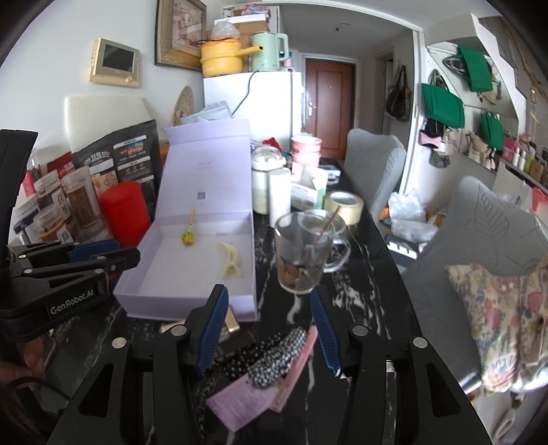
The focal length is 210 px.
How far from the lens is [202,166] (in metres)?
0.469

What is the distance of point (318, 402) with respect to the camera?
7.32 inches

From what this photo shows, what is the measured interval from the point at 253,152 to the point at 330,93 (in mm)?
3600

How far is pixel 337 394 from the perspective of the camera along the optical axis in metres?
0.191

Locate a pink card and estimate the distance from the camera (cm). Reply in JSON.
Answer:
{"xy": [241, 403], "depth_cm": 17.7}

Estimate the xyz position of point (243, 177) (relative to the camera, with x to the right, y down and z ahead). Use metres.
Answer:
(-0.059, -0.125, 0.459)

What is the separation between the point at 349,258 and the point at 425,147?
5.914 feet

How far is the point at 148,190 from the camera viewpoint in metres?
0.445

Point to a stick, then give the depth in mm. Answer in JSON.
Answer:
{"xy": [187, 237], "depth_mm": 419}

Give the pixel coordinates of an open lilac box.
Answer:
(136,291)

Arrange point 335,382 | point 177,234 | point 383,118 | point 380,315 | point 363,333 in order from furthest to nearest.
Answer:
point 383,118, point 177,234, point 380,315, point 335,382, point 363,333

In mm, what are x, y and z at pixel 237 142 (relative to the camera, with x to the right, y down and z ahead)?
(-81, -230, 495)

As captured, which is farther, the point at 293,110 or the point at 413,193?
the point at 413,193

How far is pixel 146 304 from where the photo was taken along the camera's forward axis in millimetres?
261

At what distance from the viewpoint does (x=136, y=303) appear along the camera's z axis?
26.0 centimetres

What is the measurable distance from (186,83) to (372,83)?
2.820 meters

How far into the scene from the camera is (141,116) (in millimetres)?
548

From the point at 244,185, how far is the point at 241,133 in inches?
6.32

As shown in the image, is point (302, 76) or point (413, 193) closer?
point (413, 193)

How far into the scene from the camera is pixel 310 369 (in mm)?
224
